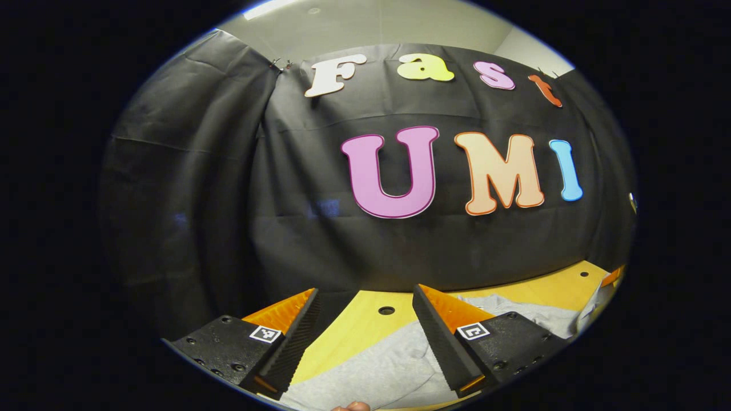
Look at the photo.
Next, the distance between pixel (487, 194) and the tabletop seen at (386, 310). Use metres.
0.535 m
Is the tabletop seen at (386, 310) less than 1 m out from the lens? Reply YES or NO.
YES
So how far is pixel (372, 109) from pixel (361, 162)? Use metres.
0.247 m
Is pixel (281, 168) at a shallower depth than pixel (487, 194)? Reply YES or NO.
NO
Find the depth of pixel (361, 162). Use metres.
0.602 m
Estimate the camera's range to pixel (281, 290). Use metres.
0.665 m
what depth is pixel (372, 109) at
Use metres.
0.597 m
